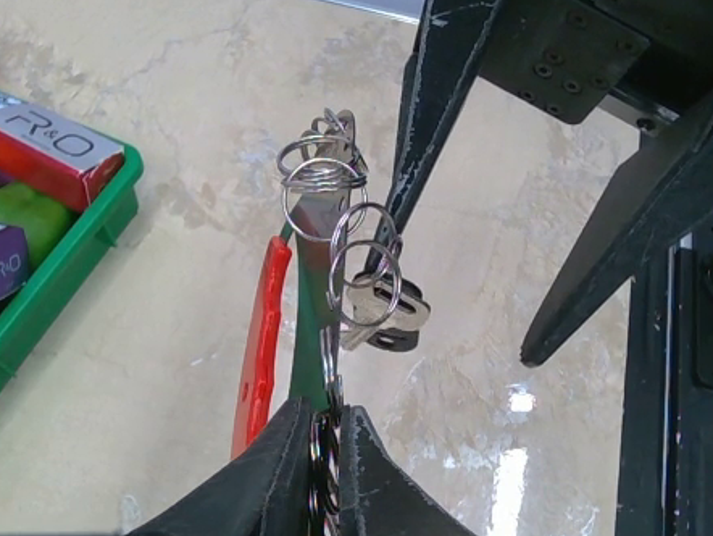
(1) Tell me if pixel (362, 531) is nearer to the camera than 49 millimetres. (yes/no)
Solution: No
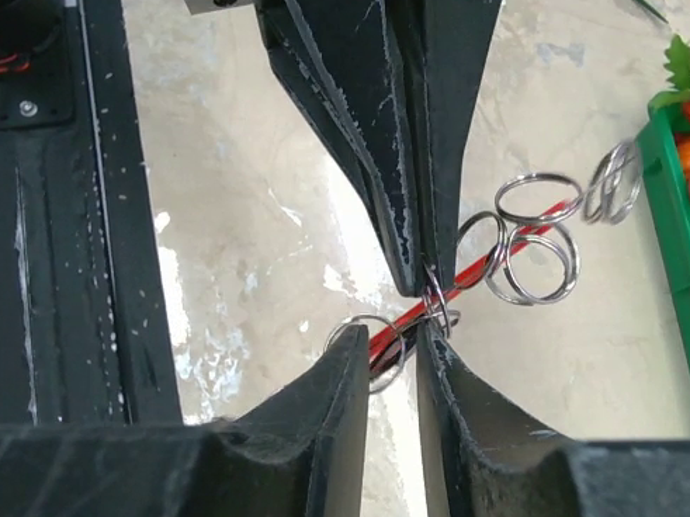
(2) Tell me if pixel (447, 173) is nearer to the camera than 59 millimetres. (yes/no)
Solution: No
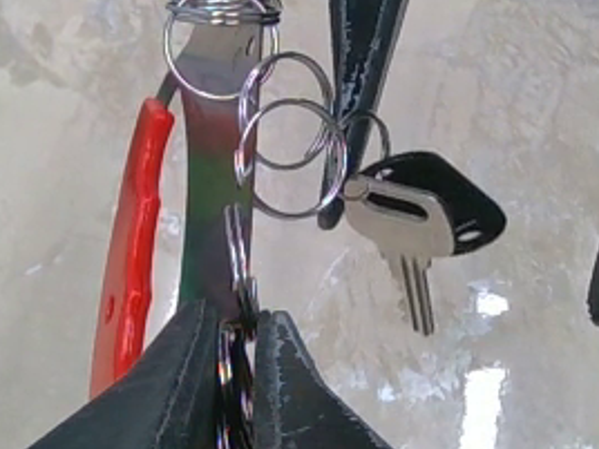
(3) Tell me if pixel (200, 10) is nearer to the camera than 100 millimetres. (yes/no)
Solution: No
